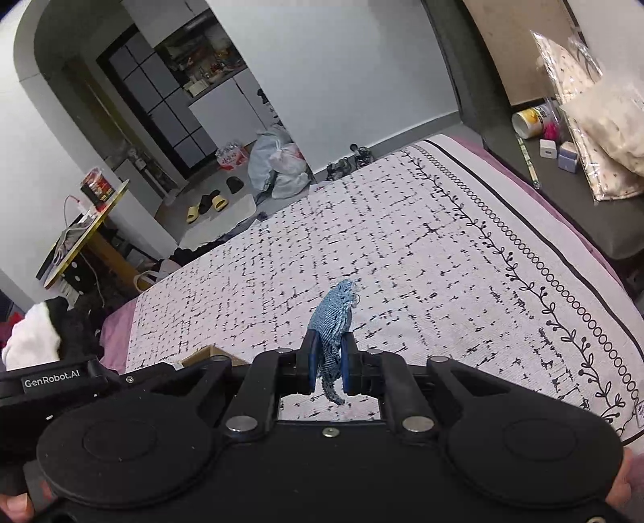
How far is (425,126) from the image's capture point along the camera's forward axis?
1.45 metres

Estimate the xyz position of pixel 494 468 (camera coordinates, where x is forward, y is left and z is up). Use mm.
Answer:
(38, -29, -36)

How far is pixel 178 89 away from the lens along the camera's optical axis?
2.42 metres

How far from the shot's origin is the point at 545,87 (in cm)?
44.9

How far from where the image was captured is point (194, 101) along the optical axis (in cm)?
214.6

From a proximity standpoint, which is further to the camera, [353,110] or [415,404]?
[353,110]

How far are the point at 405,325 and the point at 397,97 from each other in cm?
138.8

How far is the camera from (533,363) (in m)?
0.24

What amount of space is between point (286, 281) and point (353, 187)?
23.6cm

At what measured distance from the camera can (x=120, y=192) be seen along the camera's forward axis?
0.83 meters

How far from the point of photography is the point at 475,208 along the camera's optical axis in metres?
0.41

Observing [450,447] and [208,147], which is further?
[208,147]

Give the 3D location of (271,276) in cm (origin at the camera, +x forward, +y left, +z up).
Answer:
(53.7, 10.7, -2.1)

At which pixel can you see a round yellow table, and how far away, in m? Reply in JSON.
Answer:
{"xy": [86, 233], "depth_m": 0.728}

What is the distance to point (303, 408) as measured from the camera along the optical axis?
0.33 meters

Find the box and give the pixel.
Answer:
(209, 354)

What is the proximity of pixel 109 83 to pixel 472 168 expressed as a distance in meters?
3.54

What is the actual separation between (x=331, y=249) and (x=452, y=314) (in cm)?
24.0

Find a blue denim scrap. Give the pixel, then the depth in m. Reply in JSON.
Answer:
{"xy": [334, 318], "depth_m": 0.130}
